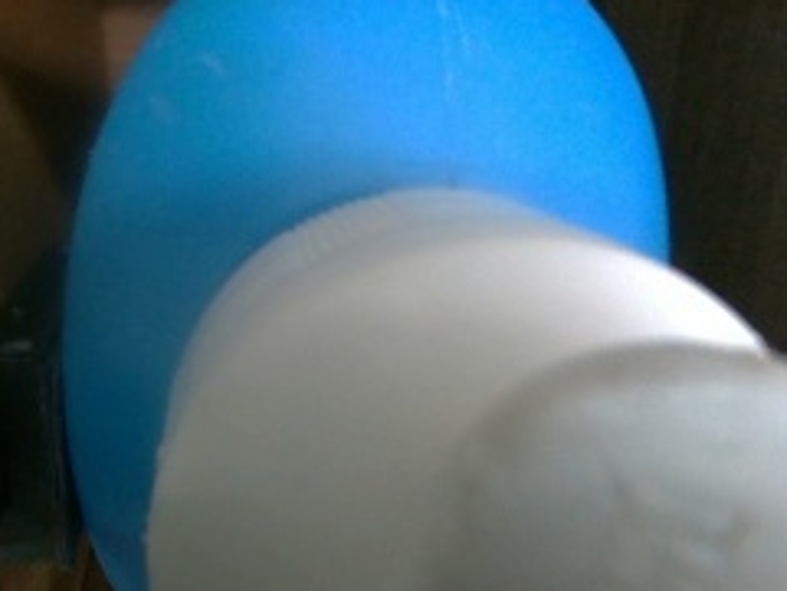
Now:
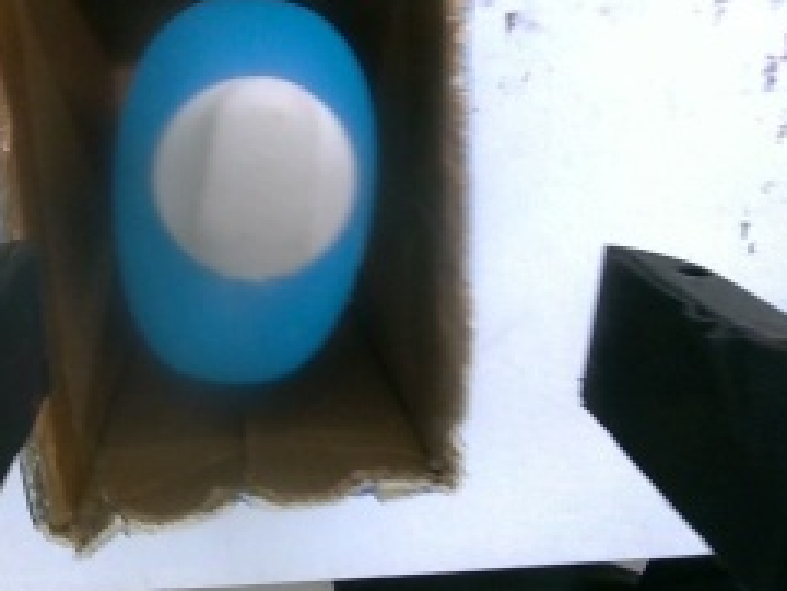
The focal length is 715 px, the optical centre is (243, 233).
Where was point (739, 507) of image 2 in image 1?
on the gripper
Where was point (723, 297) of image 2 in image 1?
on the gripper
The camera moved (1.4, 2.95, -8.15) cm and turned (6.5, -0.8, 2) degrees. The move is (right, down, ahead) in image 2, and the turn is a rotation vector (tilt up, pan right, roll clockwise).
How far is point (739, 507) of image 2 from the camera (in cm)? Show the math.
Same point in image 1: it moves with the camera, so can't triangulate
Estimated depth: about 7.2 cm
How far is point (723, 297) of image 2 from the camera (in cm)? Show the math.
Same point in image 1: it moves with the camera, so can't triangulate
Estimated depth: about 7.9 cm
